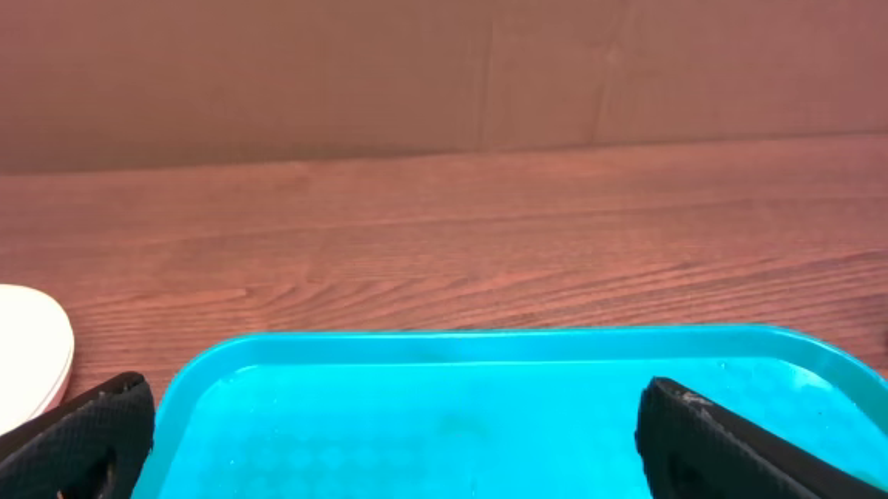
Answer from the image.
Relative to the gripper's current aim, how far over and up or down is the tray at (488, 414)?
Right by 5.5 cm, then down by 15.7 cm.

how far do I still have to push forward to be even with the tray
14.3 cm.

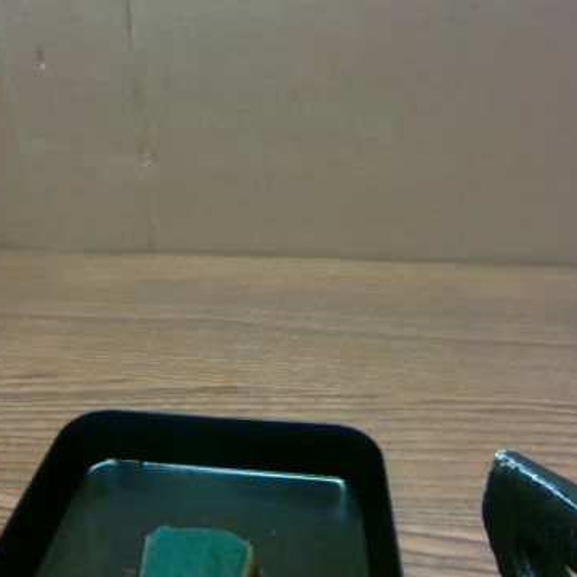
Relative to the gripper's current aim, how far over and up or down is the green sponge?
Left by 2.3 cm, then down by 14.7 cm.

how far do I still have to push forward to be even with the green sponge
10.0 cm.

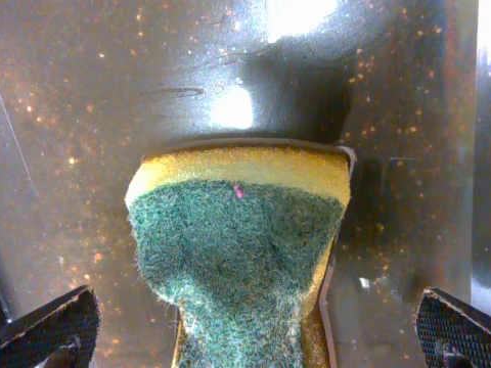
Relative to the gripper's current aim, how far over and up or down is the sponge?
Left by 0.5 cm, then up by 3.2 cm.

